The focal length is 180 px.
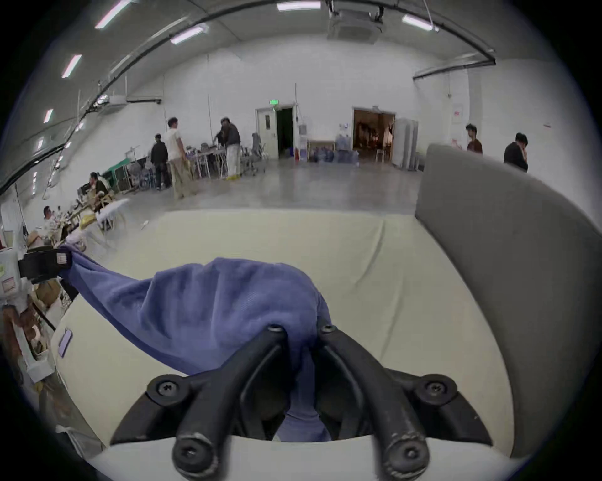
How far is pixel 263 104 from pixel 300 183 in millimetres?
4215

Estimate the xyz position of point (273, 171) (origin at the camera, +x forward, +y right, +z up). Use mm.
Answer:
(4642, -757, 1914)

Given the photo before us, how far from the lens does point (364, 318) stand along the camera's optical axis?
1.563 feet

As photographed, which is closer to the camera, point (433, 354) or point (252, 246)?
point (433, 354)

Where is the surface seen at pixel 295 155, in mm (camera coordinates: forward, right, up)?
(6071, -192, 3150)

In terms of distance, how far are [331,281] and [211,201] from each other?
10.145ft

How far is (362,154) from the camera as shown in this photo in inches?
251.29

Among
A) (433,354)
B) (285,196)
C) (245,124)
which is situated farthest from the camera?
(245,124)

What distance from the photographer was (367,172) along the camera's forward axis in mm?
4595

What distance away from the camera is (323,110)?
5106mm

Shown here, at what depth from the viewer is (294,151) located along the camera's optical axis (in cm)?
599.8

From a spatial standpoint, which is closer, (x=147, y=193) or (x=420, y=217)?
(x=420, y=217)

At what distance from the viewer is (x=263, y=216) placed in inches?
41.77

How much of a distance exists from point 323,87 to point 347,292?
268.96 inches

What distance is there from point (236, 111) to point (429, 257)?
7326 millimetres

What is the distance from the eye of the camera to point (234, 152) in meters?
3.807

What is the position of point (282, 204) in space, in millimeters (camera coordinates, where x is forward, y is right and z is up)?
(2712, -285, 556)

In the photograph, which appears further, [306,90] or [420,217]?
[306,90]

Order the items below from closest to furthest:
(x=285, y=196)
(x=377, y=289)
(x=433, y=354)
(x=433, y=354), (x=377, y=289), (x=285, y=196)

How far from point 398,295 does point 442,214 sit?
1.710ft

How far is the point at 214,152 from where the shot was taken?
14.077ft

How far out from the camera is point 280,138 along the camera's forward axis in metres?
5.955

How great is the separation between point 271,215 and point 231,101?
683.6 cm
